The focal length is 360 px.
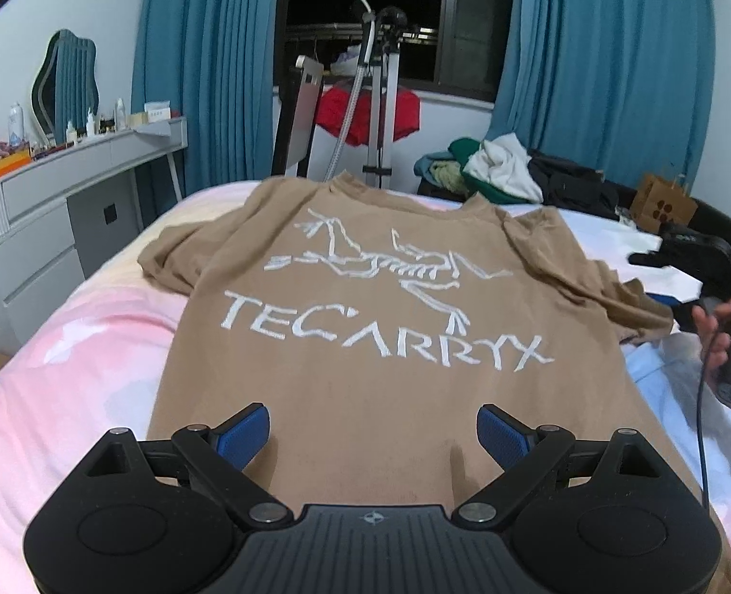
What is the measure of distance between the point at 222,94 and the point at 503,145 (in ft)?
4.321

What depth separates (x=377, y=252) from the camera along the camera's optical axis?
1.306 feet

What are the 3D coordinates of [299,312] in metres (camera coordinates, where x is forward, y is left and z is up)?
(0.288, 0.053, -0.012)

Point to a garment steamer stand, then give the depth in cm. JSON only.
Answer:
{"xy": [380, 99], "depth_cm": 112.8}

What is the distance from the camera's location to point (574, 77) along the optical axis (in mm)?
1242

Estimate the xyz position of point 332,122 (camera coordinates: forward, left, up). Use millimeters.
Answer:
(1267, 126, 670)

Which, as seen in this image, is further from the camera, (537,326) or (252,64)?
(252,64)

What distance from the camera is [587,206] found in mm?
1148

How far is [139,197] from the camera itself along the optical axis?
1.620m

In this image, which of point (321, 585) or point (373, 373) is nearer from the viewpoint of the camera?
point (321, 585)

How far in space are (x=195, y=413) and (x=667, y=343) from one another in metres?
0.443

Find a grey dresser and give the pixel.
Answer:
(50, 213)

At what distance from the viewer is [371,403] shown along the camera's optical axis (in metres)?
0.214

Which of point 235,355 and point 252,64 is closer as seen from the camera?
point 235,355

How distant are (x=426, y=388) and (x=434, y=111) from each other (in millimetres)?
1641

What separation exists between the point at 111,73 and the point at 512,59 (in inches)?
74.23

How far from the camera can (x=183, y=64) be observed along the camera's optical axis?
1.357 meters

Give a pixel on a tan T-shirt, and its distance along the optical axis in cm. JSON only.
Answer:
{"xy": [370, 381], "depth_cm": 23.0}

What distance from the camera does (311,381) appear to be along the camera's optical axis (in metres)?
0.225

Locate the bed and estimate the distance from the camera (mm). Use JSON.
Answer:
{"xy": [83, 372], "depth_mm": 208}

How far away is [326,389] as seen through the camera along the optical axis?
0.221 m
